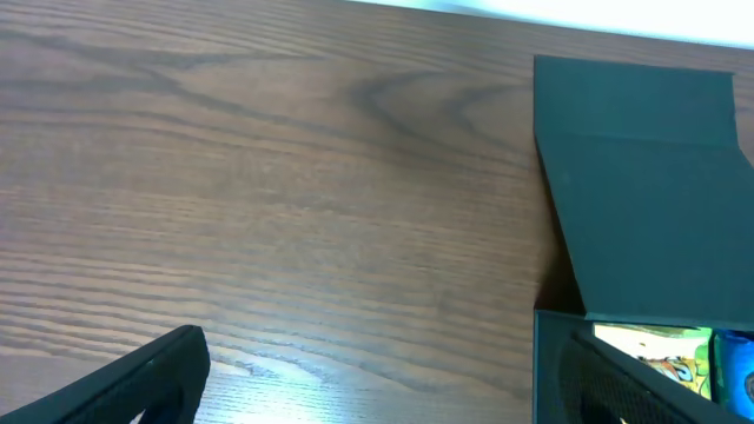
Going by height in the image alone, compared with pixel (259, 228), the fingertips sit lower.
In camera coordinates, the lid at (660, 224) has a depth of 304 mm.
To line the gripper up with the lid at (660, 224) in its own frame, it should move 224 mm to the right and 70 mm down.
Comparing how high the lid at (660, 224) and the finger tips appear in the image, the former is higher.
